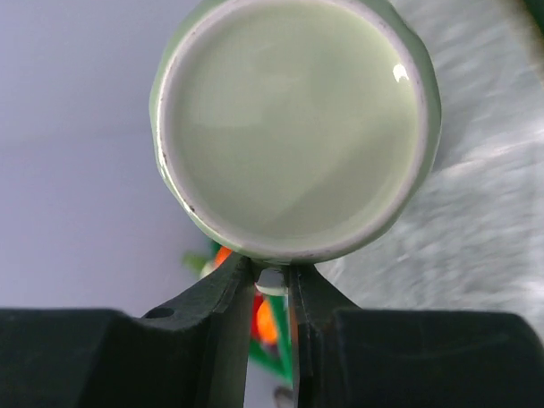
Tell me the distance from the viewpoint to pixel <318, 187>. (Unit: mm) approximately 99 mm
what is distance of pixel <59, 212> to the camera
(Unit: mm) approximately 768 mm
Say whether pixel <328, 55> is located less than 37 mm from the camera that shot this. no
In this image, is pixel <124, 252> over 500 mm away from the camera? yes
